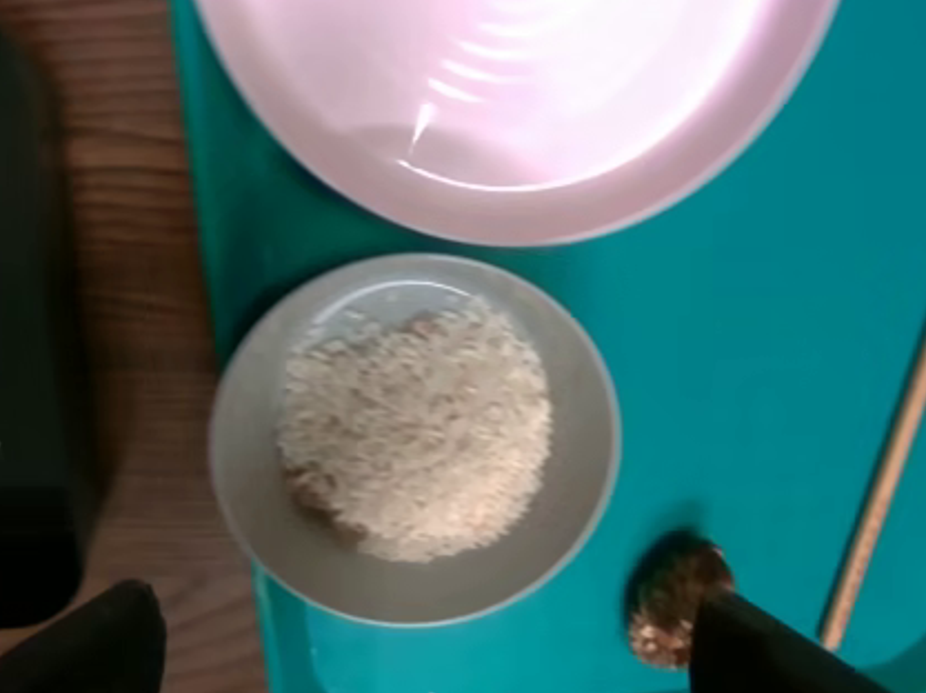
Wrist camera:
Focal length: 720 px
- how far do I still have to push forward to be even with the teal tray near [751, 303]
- 17.1 cm
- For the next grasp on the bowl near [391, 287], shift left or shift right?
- Left
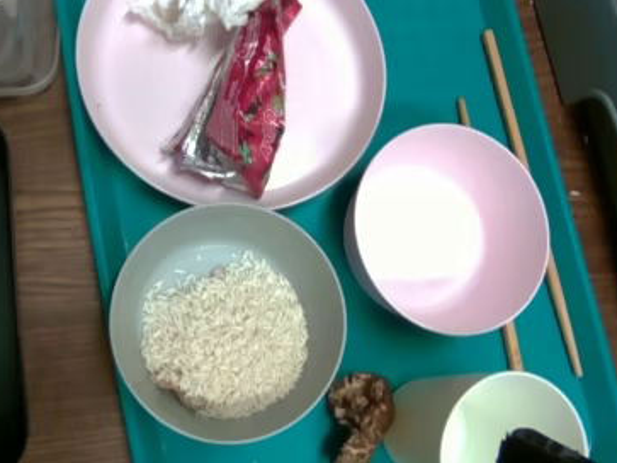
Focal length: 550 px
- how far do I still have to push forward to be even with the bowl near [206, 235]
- 21.4 cm
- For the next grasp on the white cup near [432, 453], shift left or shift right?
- Right
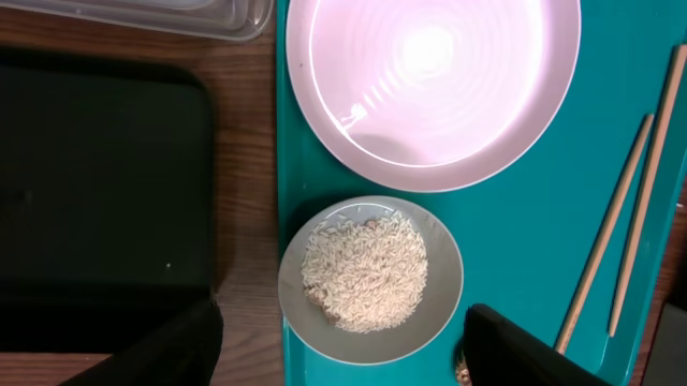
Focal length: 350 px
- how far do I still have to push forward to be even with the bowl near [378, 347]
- 10.3 cm
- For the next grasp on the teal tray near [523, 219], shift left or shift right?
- Right
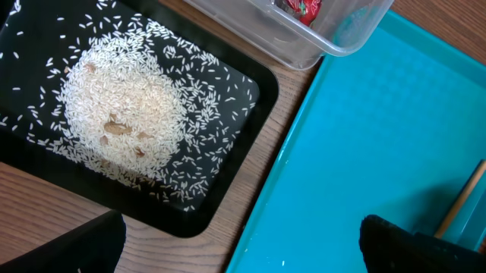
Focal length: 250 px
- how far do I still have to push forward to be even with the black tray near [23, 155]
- 13.3 cm
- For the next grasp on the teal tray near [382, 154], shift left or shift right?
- Right
